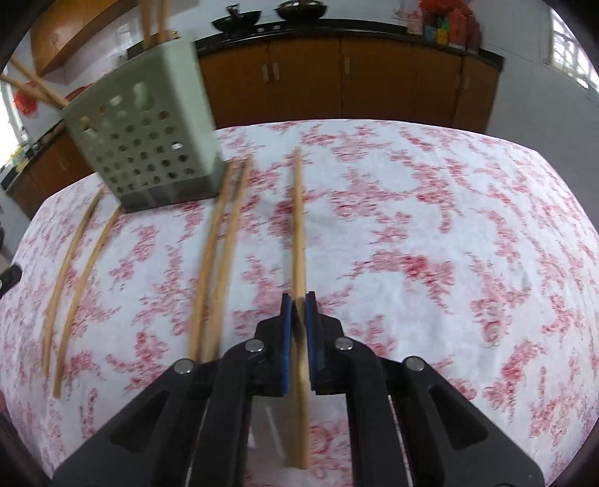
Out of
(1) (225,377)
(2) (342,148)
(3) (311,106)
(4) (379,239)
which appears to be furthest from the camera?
(3) (311,106)

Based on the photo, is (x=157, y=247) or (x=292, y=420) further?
(x=157, y=247)

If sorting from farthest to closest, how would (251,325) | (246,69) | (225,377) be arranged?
(246,69) > (251,325) > (225,377)

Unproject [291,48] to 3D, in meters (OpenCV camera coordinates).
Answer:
(-0.038, -1.025, 0.881)

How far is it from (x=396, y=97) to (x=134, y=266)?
4.899ft

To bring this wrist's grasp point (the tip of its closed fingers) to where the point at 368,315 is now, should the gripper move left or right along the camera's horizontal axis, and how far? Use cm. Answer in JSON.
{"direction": "right", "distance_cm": 4.0}

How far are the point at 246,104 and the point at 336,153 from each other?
1.207 m

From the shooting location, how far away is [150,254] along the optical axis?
166 millimetres

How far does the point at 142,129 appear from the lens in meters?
0.135

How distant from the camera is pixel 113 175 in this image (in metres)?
0.165

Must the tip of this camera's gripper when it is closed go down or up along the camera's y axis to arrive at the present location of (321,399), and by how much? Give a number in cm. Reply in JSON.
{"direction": "down", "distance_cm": 4.4}

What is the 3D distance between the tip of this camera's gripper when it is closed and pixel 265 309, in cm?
2.1

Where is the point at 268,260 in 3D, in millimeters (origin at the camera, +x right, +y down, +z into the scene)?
(-20, 11, 155)

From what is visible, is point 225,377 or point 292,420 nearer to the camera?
point 225,377

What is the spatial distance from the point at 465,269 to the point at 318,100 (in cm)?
131.8

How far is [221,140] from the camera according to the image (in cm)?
27.2

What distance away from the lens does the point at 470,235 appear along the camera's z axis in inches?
6.01

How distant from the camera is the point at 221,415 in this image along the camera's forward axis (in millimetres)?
47

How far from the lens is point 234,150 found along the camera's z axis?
25.2 cm

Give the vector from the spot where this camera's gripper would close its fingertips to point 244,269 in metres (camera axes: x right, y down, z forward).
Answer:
(-0.038, -0.020, 0.023)

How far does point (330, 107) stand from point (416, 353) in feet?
4.550

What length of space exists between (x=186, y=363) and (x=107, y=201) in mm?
293

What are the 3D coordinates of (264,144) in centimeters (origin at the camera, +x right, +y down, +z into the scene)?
(-4.1, -11.8, 25.2)

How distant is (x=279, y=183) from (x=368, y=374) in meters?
0.176

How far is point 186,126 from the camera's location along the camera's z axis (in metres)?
0.143

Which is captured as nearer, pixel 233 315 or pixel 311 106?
pixel 233 315

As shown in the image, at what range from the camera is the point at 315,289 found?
13.9 centimetres
